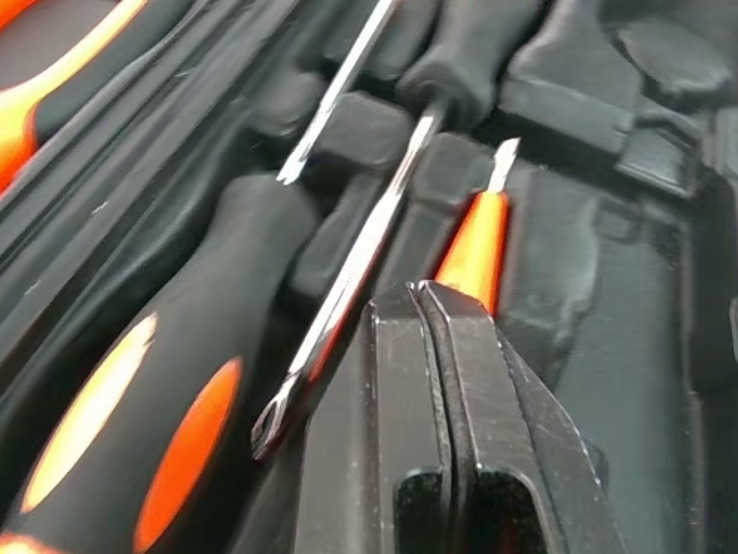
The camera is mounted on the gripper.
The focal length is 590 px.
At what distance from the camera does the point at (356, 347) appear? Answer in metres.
Roughly 0.081 m
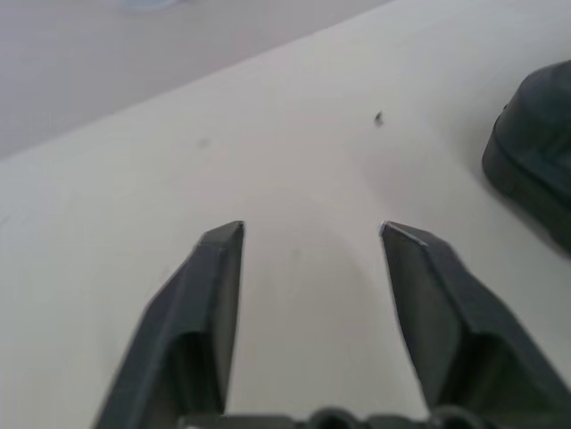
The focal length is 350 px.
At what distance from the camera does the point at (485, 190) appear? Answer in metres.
Roughly 0.182 m
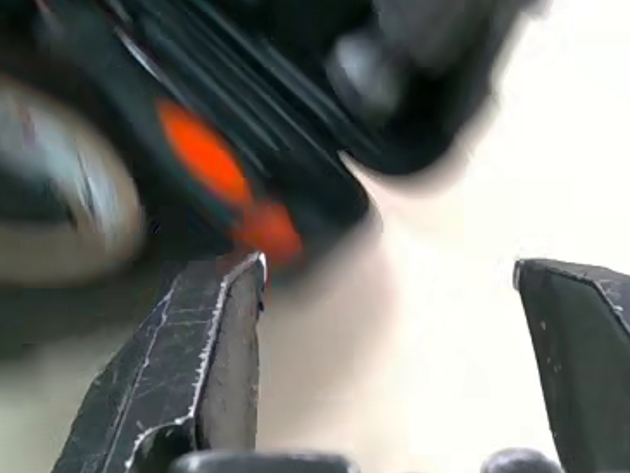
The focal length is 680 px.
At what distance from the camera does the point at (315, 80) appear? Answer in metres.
Roughly 0.168 m
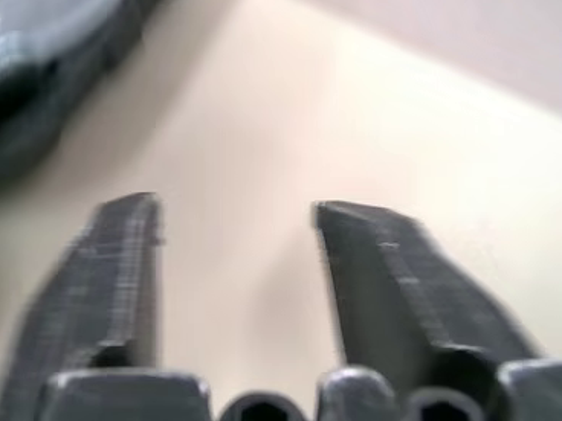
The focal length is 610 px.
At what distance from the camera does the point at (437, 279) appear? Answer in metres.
Roughly 0.077 m
